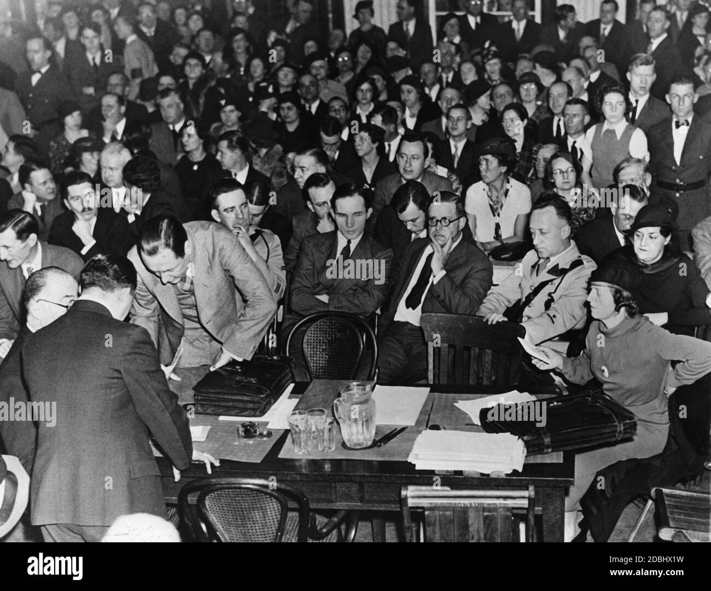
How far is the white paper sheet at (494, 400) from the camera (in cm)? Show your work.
Opposite edges: (460, 410), (534, 395)
Actual span ≈ 26.5 cm
Span in pixels = sqrt((534 - 460)^2 + (410 - 395)^2) = 76 px
Focal length ≈ 830 px
Distance from the camera = focal length * actual span / span in pixels = 830 * 26.5 / 76 = 289.4 cm
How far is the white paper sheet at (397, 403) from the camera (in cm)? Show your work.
Opposite edges: (372, 393), (429, 393)
Actual span ≈ 20.1 cm
Span in pixels = 429 - 372 = 57 px
Distance from the camera = focal length * actual span / span in pixels = 830 * 20.1 / 57 = 292.7 cm
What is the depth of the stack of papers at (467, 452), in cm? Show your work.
Opposite edges: (411, 449), (525, 455)
Actual span ≈ 34.1 cm
Span in pixels = sqrt((525 - 411)^2 + (455 - 449)^2) = 114 px
Distance from the camera = focal length * actual span / span in pixels = 830 * 34.1 / 114 = 248.3 cm
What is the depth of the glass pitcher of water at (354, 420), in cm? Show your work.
Opposite edges: (352, 381), (357, 450)
Actual span ≈ 21.5 cm
Span in pixels = sqrt((357 - 352)^2 + (450 - 381)^2) = 69 px
Distance from the camera = focal length * actual span / span in pixels = 830 * 21.5 / 69 = 258.6 cm
